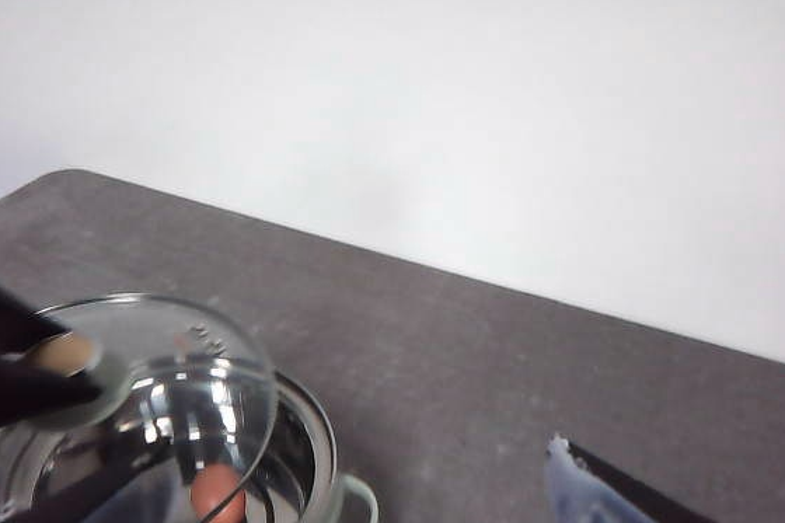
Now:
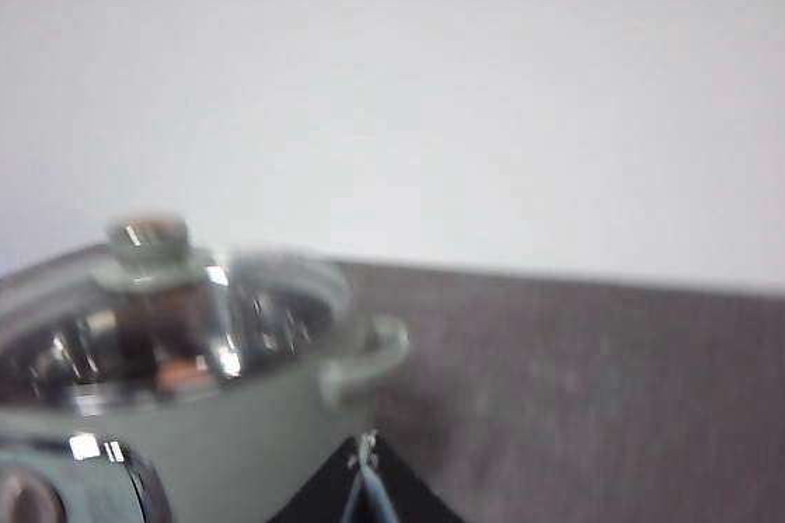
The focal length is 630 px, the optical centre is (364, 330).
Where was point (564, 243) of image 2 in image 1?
[516, 262]
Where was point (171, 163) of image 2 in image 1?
[131, 110]
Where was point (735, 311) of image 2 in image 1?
[647, 362]
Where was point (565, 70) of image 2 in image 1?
[543, 118]
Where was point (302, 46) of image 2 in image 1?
[279, 29]
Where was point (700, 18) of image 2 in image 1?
[677, 103]
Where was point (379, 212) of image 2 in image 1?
[347, 201]
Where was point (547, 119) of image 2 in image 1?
[519, 157]
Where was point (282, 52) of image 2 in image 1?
[258, 30]
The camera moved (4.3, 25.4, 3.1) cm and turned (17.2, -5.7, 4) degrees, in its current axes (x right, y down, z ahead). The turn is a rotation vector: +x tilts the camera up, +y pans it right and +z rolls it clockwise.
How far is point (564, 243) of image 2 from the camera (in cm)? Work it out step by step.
Same point in image 1: (516, 262)
Lens distortion: small
With the camera's turn undone = (516, 262) rotated by (-17.2, 5.7, -4) degrees = (588, 440)
Disparity in y = 440 − 243 = 197 px
Pixels from centre = 440 − 330 = 110 px
Depth = (focal length × move down − pixels from centre × move ahead) ÷ disparity = (630 × 25.4 − 110 × 3.1) ÷ 197 = (16002 − 341) ÷ 197 = 15661 ÷ 197 = 79.5 cm
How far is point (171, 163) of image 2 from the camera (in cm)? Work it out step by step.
Same point in image 1: (131, 110)
Lens distortion: small
With the camera's turn undone = (131, 110) rotated by (-17.2, 5.7, -4) degrees = (203, 324)
Disparity in y = 324 − 163 = 161 px
Pixels from centre = 324 − 330 = -6 px
Depth = (focal length × move down − pixels from centre × move ahead) ÷ disparity = (630 × 25.4 − (-6) × 3.1) ÷ 161 = (16002 − (-18.6)) ÷ 161 = 16020.6 ÷ 161 = 99.5 cm
